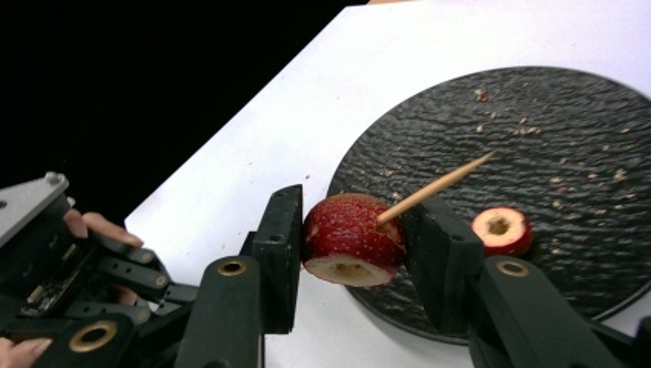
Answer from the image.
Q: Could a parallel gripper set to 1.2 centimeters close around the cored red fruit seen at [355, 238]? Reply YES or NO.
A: NO
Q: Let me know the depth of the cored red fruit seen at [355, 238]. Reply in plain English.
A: 8.8 centimeters or so.
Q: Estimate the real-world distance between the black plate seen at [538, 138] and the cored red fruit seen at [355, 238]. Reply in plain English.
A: The distance is about 18.8 centimeters.
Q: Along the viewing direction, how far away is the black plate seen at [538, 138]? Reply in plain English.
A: 21.6 centimeters or so.
